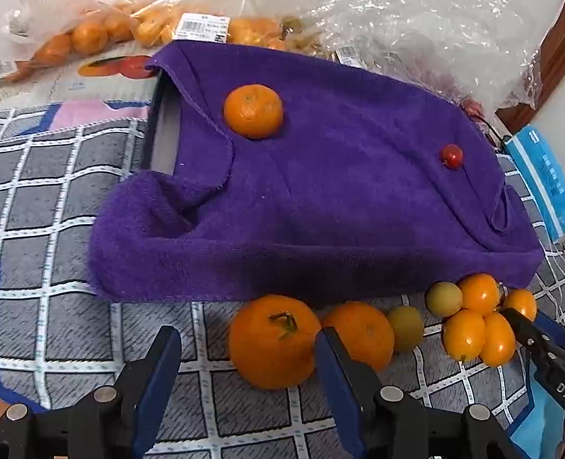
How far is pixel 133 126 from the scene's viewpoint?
19.5cm

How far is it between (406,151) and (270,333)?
217 millimetres

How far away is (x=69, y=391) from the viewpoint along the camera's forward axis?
0.101m

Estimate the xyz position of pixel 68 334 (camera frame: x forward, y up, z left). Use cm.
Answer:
(11.4, -4.8, 9.8)

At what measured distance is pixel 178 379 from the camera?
125 millimetres

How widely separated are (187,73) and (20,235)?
0.163m

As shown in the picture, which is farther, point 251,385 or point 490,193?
point 490,193

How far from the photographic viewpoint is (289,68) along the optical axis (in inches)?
10.11

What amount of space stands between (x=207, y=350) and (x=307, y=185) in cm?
12.2

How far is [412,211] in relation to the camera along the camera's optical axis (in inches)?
9.00

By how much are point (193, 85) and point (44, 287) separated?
6.68 inches

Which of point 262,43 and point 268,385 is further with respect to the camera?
point 262,43

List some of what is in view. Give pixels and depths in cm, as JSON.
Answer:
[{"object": "mandarin", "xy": [253, 111], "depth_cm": 19.8}, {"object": "cherry tomato", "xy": [452, 155], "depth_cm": 27.0}, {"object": "purple towel", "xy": [330, 206], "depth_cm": 20.3}]

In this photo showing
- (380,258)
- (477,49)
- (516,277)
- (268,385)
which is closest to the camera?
(268,385)

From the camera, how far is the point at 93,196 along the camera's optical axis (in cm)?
15.5

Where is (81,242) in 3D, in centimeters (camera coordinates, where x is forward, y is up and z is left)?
(13.9, -0.5, 10.4)

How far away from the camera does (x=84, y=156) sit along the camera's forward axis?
0.172m

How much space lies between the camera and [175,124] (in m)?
0.198
